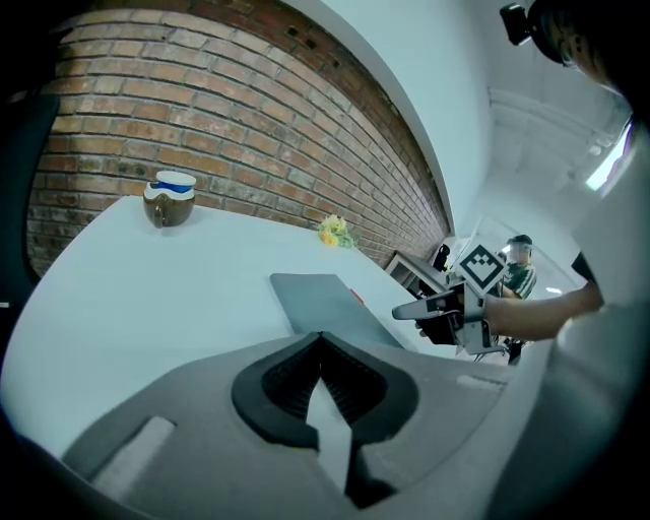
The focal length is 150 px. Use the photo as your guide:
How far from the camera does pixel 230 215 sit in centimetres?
36.9

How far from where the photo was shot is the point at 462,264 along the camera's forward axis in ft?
0.58

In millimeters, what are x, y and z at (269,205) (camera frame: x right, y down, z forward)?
(-194, -197, 557)

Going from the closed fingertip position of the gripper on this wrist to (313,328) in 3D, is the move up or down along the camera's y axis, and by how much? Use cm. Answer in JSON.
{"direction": "down", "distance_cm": 3.7}

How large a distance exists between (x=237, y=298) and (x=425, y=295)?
2.99 meters

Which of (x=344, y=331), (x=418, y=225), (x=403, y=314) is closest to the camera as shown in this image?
(x=344, y=331)

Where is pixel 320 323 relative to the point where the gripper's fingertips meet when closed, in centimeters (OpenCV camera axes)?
(-0.8, 3.5, 8.6)

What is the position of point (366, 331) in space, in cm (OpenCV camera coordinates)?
(6.9, 11.4, 21.5)

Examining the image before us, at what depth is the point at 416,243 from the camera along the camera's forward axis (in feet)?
5.26

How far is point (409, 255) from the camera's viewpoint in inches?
59.22

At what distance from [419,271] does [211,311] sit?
4.660 ft

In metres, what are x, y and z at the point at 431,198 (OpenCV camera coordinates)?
(1.041, -0.551, 1.216)

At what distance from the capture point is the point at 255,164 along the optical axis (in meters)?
0.44

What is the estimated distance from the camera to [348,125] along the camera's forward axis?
1.671 feet

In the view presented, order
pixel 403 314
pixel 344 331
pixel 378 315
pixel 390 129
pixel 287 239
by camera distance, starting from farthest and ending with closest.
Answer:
1. pixel 390 129
2. pixel 287 239
3. pixel 378 315
4. pixel 403 314
5. pixel 344 331

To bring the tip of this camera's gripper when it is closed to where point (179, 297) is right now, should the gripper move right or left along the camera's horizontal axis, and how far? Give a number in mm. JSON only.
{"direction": "left", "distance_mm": 168}

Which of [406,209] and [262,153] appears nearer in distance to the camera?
[262,153]

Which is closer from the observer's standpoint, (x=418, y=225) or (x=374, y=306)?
(x=374, y=306)

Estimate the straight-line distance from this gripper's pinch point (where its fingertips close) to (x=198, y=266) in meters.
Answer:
0.20

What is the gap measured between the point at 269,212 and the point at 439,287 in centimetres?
130.2

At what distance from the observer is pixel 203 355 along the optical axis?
0.10m

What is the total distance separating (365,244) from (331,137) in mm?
706

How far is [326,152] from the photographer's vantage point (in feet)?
1.78

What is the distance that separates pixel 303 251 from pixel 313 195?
0.34 meters

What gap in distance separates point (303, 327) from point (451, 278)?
0.845 feet

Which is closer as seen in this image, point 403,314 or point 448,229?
point 403,314

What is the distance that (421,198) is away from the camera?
1.13 m
